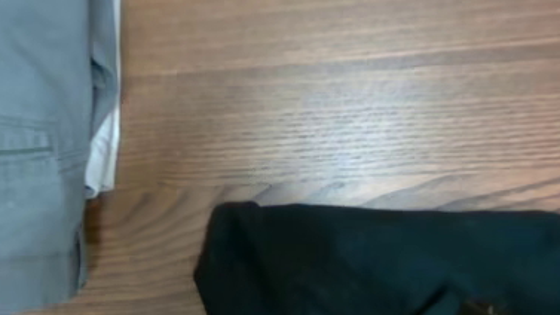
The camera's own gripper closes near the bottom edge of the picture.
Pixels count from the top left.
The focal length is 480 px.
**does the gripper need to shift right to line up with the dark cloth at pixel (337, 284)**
Yes

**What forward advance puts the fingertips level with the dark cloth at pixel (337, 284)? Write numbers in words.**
Twenty centimetres

